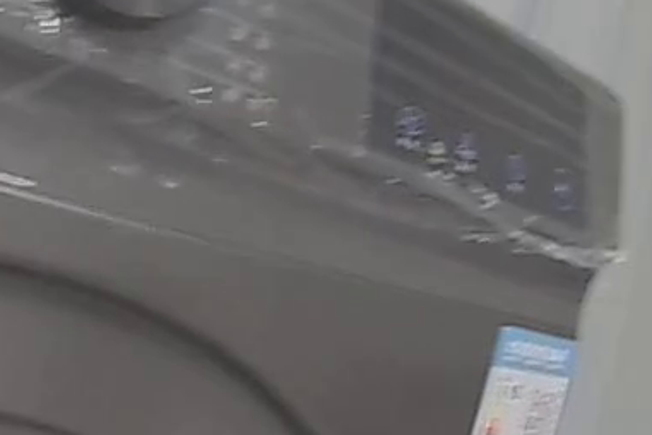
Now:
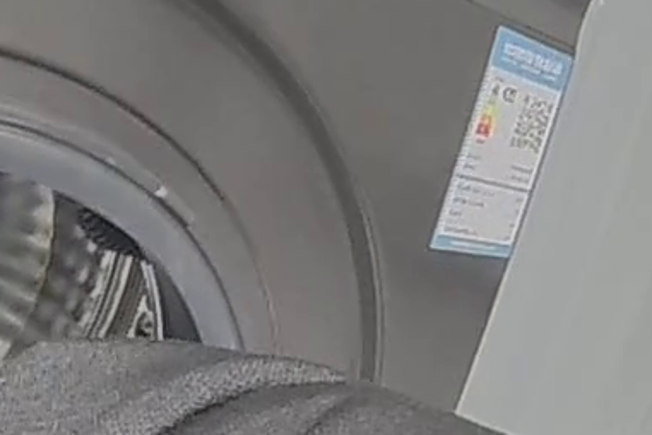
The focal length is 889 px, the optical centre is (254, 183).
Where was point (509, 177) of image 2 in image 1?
out of view
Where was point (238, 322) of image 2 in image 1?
out of view
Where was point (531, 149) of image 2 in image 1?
out of view
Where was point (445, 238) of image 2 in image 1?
out of view
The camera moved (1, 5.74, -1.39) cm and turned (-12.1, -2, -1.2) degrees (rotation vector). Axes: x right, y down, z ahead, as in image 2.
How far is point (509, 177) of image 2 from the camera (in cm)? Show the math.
In image 1: out of view, so can't triangulate
Depth ~ 44.5 cm
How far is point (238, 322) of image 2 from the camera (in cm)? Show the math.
In image 1: out of view, so can't triangulate
Depth ~ 38.0 cm
